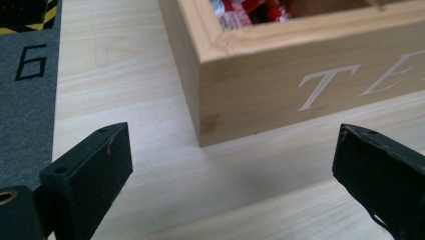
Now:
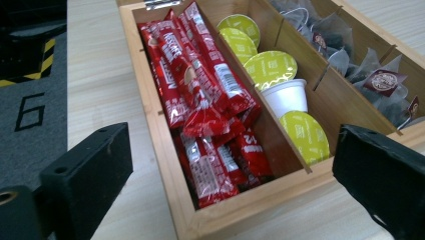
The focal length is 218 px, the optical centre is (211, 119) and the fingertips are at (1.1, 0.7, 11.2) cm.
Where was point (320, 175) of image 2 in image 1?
[398, 14]
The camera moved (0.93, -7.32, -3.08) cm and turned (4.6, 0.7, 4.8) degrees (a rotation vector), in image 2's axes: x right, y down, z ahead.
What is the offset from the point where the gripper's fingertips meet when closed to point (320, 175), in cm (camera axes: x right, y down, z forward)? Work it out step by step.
Match in image 1: (398, 14)
Lens distortion: small
Without the rotation = (398, 14) rotated by (-4.6, -0.7, -4.8) degrees = (378, 21)
Disparity in y = 21 - 175 = -154 px
Pixels from centre = 21 - 119 = -98 px
Depth = (focal length * move down - pixels from centre * move ahead) / disparity = (218 * (-7.32) - (-98) * (-3.08)) / (-154) = (-1595.76 - 301.84) / (-154) = -1897.6 / (-154) = 12.3 cm
Right of the camera = (x - centre x) * depth / focal length = (320 - 211) * 12.3 / 218 = 6.2 cm
Down from the camera = (y - centre y) * depth / focal length = (175 - 119) * 12.3 / 218 = 3.2 cm
From the fingertips = (right, down, depth) - fingertips = (6.2, 3.2, 12.3) - (1.1, 0.7, 11.2) = (5.1, 2.5, 1.1) cm
Would the fingertips close on that exact spot? no
